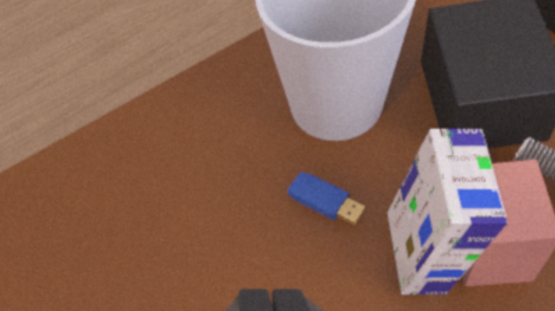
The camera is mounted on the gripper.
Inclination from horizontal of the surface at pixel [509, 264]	90 degrees
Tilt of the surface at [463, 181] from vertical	79 degrees
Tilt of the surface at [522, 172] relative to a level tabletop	0 degrees
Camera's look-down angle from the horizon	56 degrees
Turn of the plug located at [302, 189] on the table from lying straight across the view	33 degrees
